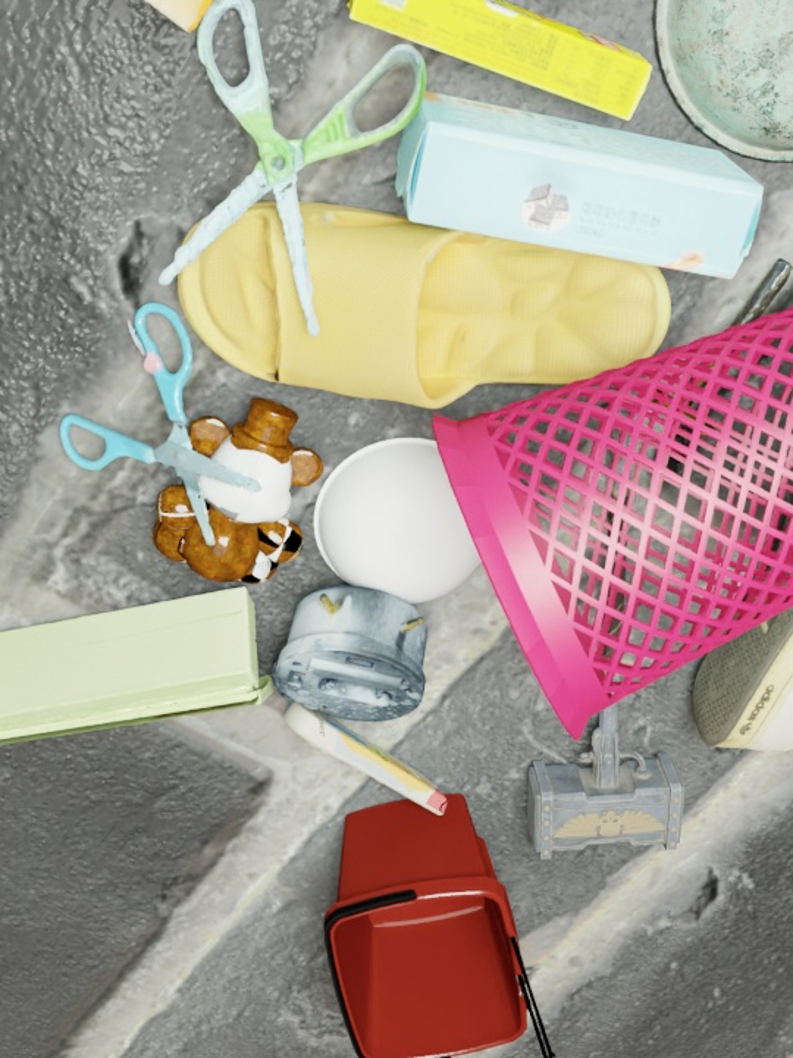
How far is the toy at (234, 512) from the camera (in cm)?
76.3
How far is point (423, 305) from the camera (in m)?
0.669
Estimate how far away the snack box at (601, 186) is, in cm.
68.0
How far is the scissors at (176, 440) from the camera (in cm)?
73.8
